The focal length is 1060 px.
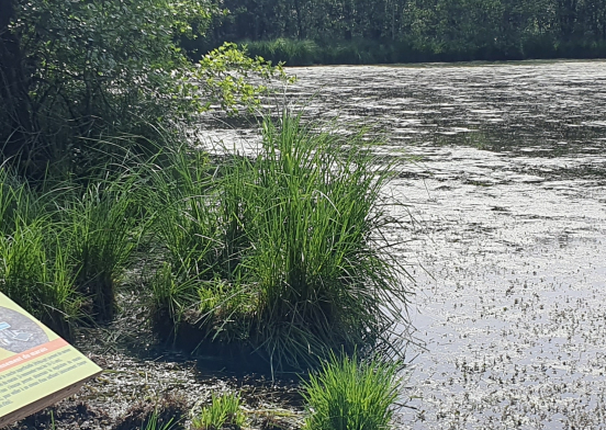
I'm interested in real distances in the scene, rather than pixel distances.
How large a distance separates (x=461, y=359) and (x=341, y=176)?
48.9 inches

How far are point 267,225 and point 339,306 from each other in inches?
22.9

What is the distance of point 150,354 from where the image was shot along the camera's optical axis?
17.5ft

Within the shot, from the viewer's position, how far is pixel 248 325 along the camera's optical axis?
5.37m

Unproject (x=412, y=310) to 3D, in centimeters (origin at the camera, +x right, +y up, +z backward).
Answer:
(63, -55, -606)

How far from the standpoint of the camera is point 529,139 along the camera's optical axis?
13.4 m

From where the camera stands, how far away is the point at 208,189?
21.2 ft

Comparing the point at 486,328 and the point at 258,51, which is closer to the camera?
the point at 486,328

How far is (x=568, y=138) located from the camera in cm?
1352

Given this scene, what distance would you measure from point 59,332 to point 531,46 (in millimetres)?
33573

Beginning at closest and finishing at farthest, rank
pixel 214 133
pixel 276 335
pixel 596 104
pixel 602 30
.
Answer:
1. pixel 276 335
2. pixel 214 133
3. pixel 596 104
4. pixel 602 30

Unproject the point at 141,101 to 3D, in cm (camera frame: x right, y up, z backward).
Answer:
(-113, 79, -760)

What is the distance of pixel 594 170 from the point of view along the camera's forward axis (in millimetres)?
10932

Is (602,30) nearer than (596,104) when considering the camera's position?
No

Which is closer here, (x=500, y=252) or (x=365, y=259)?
(x=365, y=259)

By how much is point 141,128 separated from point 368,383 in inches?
153

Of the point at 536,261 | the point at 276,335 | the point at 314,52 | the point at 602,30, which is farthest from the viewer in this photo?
the point at 602,30

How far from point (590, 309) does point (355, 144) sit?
1.63 m

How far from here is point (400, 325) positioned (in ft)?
18.9

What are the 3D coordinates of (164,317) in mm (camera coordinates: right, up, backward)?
(-717, -533, -5556)

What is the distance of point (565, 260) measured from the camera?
711 centimetres

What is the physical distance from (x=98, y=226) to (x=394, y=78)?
2082 cm

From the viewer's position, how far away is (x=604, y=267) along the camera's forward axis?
6.89 m
